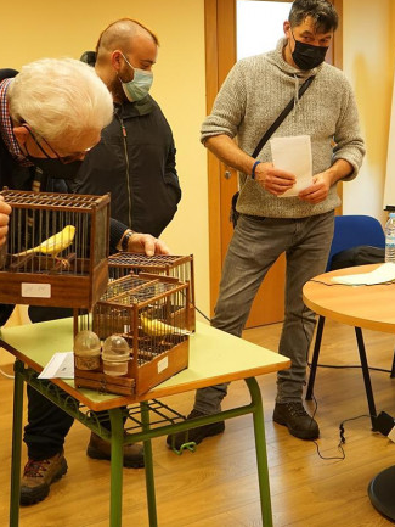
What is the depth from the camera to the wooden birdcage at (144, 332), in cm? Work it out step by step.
Edges: (132, 274), (132, 398)
Actual size across the line of sight ~ 27.5 cm
Size in pixels = 398 - 274 = 124 px
Focal length ~ 870 px
Distance = focal length * actual size / size in pixels = 870 * 27.5 / 124 = 192.9 cm
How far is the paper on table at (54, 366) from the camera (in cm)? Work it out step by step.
Edges: (37, 375), (74, 375)
Actual size across the line of sight ~ 8.2 cm
Size in pixels = 74 - 37 = 37 px
Distance = focal length * actual size / size in pixels = 870 * 8.2 / 37 = 192.8 cm
